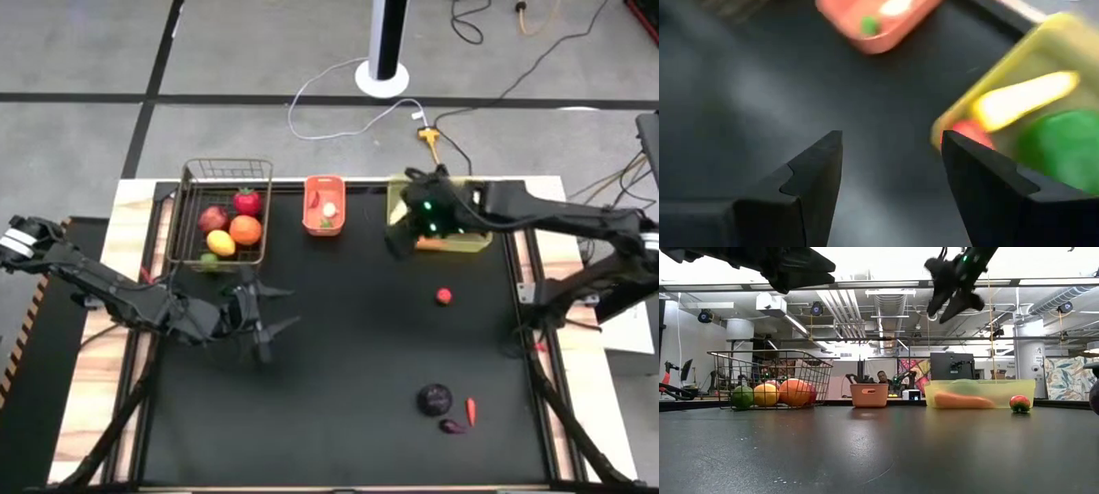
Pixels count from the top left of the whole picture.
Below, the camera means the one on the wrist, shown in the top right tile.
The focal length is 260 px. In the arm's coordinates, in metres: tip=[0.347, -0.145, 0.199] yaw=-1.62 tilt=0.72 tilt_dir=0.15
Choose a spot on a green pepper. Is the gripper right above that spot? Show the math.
Green pepper: at (1070, 146)
Where the gripper would land: (913, 175)
Gap right in the image ≈ 0.132 m
Gap up in the image ≈ 0.018 m
Image right, in the arm's axes = (cos(yaw), sin(yaw)) = (cos(-1.62), sin(-1.62)) = (-0.049, -0.999)
Image up, in the arm's axes = (-sin(yaw), cos(yaw)) = (0.999, -0.049)
Move = gap right × image right + gap up × image up = 0.132 × (-0.049, -0.999) + 0.018 × (0.999, -0.049) = (0.012, -0.133) m
Target = tip + move = (0.347, -0.145) + (0.012, -0.133) = (0.359, -0.278) m
Distance to move = √(0.012² + (-0.133)²) = 0.134 m
Lined up (within 0.02 m)? 0.134 ≥ 0.02, so no
